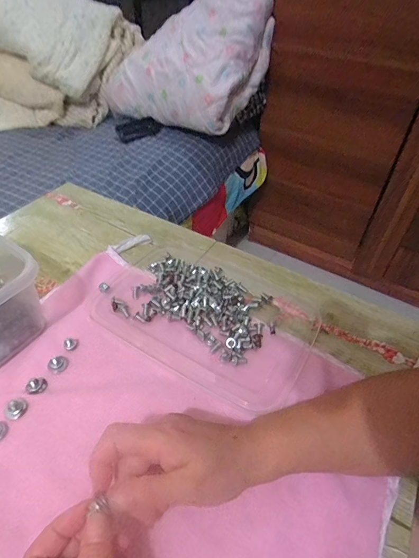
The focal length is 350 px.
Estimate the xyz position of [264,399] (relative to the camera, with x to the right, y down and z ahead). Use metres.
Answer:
(0.052, 0.113, 0.326)

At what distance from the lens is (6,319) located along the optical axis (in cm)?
36.1

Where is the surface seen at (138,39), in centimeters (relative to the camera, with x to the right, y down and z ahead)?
(-20.8, -70.7, 102.9)

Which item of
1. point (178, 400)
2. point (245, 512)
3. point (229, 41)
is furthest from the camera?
point (229, 41)

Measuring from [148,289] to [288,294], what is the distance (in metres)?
0.168

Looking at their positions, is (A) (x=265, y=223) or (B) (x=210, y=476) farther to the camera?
(A) (x=265, y=223)

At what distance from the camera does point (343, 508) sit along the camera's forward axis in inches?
10.54

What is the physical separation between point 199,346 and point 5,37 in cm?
102.9

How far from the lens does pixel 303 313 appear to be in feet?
1.341

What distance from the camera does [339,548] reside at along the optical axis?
0.806ft

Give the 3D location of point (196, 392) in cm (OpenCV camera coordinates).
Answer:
(-1.3, 10.7, 32.7)

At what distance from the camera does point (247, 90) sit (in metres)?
0.842

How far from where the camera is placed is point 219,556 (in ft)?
0.805

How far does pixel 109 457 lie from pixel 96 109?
41.39 inches

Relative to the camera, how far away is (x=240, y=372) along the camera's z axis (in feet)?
1.122

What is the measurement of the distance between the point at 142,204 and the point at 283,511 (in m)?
0.668

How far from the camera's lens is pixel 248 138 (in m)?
1.166

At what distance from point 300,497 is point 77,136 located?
3.396 feet

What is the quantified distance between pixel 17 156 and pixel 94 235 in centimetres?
56.9

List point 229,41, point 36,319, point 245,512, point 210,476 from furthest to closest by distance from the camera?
point 229,41 > point 36,319 > point 245,512 > point 210,476

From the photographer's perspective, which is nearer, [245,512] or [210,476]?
[210,476]

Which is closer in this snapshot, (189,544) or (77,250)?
(189,544)

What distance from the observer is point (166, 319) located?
38.4cm
